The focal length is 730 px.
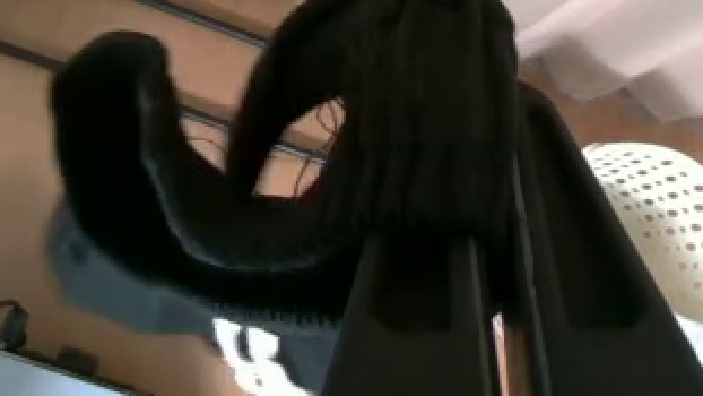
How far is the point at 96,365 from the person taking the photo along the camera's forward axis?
1.168 m

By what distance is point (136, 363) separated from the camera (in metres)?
1.199

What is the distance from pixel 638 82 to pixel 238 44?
73.6cm

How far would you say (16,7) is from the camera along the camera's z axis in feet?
4.088

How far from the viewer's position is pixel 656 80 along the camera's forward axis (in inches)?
50.36

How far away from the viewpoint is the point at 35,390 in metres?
0.935

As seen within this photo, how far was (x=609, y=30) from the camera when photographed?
1155 mm

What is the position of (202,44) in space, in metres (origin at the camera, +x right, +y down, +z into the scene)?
(-0.256, -0.268, 1.296)

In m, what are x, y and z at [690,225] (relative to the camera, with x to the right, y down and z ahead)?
(0.570, 0.047, 1.196)

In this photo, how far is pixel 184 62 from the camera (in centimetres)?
128.8

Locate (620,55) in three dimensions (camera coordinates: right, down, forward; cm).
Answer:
(44.9, -23.6, 118.0)

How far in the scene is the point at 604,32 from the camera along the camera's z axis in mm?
1171

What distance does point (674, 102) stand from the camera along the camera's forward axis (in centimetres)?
133.6
